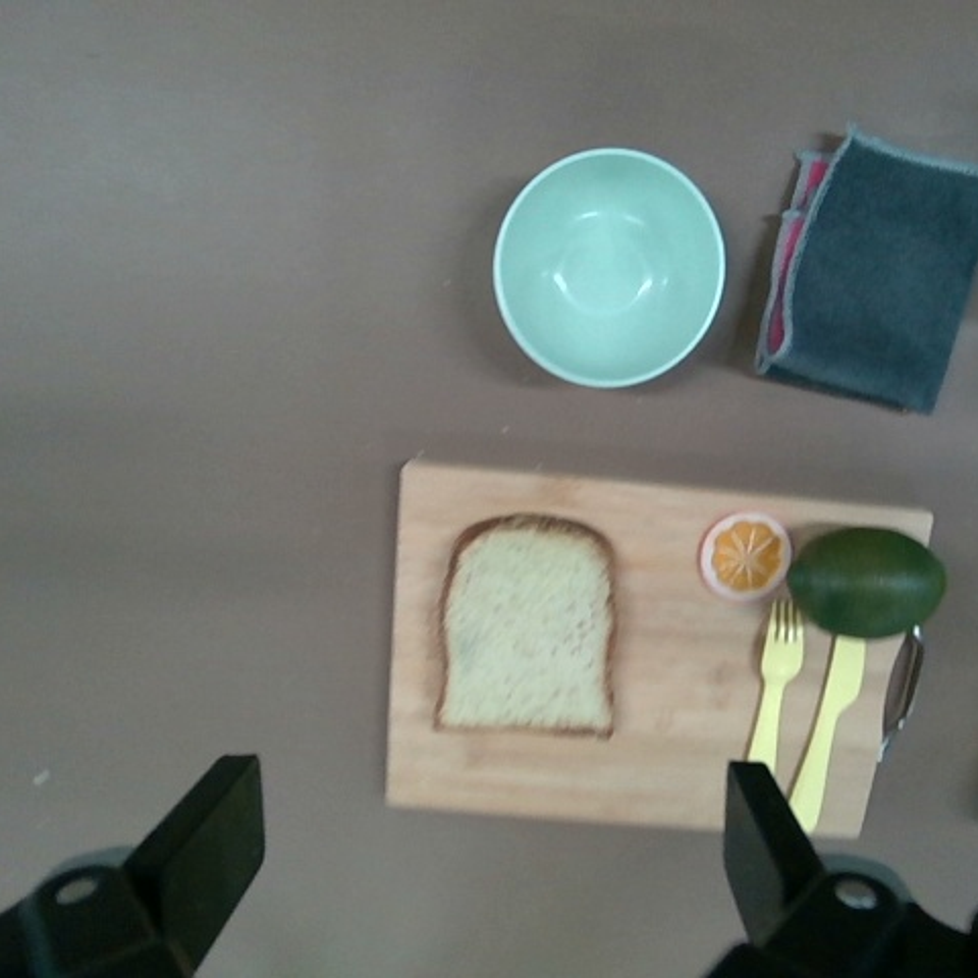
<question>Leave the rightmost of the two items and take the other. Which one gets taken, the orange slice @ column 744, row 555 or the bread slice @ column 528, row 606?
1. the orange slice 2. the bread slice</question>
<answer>2</answer>
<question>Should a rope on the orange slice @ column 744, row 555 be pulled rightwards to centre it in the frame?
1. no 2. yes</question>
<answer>1</answer>
